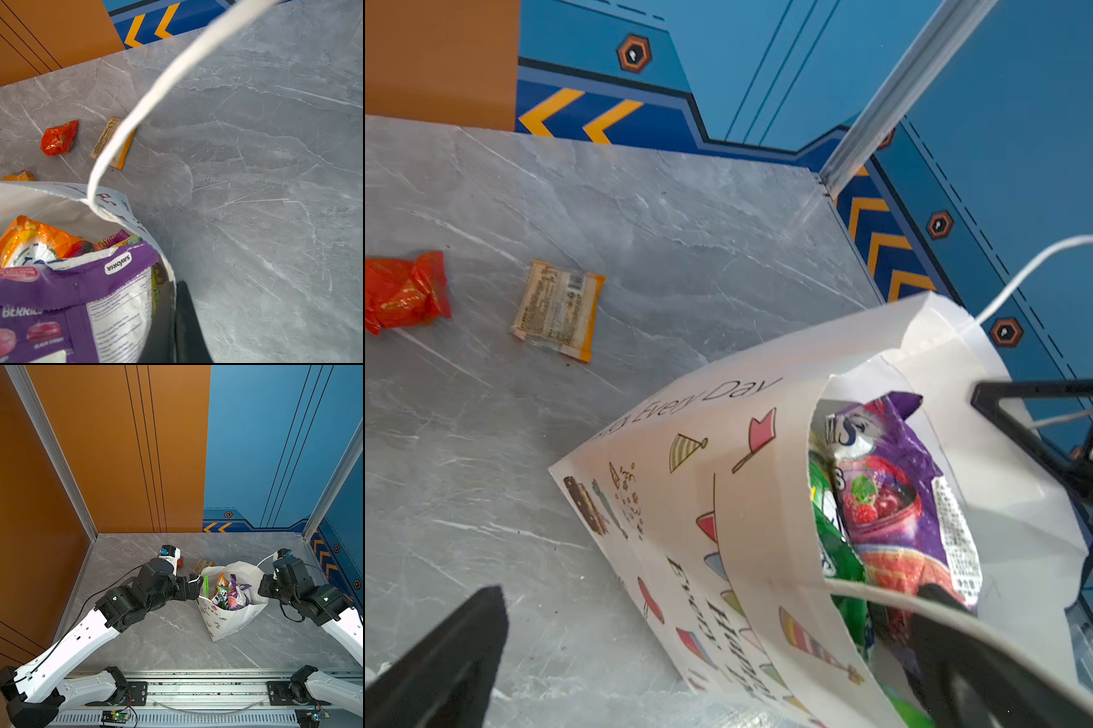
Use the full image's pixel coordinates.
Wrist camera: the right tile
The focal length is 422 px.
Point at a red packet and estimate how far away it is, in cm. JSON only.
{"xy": [397, 291], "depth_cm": 36.3}
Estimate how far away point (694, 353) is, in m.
0.509
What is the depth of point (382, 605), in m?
0.301
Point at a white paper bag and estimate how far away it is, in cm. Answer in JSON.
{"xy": [712, 522], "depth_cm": 16.8}
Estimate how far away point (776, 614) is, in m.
0.154
